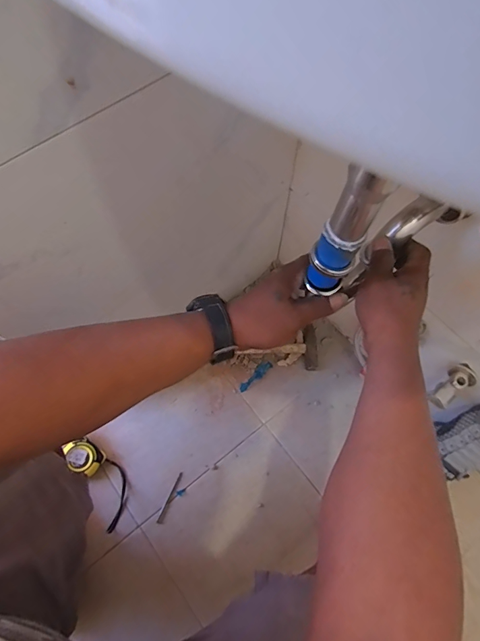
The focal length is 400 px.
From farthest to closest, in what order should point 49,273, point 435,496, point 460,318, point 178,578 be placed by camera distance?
point 178,578, point 460,318, point 49,273, point 435,496

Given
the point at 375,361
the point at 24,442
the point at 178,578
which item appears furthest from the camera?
the point at 178,578

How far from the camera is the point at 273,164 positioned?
59.3cm

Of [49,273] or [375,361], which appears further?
[49,273]

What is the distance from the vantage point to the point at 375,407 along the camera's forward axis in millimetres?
345

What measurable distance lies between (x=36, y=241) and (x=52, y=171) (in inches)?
3.12

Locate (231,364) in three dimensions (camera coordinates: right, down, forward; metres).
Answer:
(-0.018, 0.092, 0.853)

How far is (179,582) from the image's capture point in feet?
2.38

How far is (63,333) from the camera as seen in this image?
1.096 feet

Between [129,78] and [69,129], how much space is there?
6.5 centimetres

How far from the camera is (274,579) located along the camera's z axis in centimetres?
48.8

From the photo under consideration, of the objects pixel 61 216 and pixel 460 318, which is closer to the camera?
pixel 61 216

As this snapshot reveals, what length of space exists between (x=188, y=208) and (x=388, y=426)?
37.1 centimetres

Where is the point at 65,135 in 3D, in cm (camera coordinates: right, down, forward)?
(-14.7, -15.5, 33.9)

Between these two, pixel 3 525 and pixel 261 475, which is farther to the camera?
pixel 261 475

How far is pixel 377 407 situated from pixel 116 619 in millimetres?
658

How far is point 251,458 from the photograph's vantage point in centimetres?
79.3

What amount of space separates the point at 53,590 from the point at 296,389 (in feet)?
1.76

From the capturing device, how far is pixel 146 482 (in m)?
0.77

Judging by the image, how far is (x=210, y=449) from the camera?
0.80 m

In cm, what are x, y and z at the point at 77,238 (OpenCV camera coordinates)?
(-17.6, -8.9, 43.5)

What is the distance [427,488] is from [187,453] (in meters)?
0.57

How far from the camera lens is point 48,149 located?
0.34m
